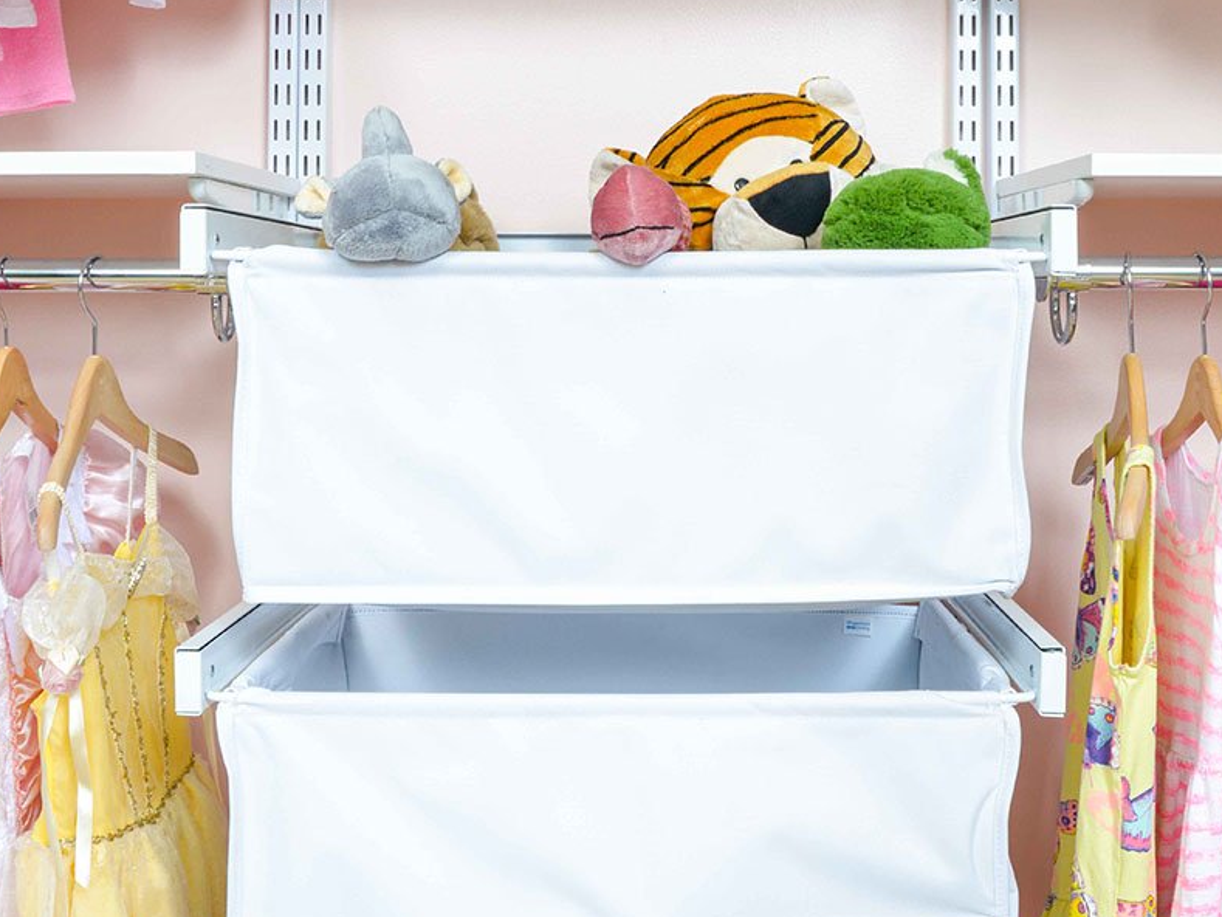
distance camera to the wooden hanger at (101, 412) (feet): 6.0
line length the white canvas storage bin at (620, 824) to the wooden hanger at (101, 412) (feet): 1.7
the white canvas storage bin at (620, 824) distance to camera (feet): 5.5
direct distance pixel (738, 216)–pixel (727, 409) (feet): 0.5
pixel (727, 409) depth (from camera) (feet): 5.4
estimated depth of pixel (420, 242) (feet): 5.3
depth reading for pixel (738, 216) (feet): 5.5
3D dist pixel (691, 795) to pixel (420, 242) (feet): 1.3
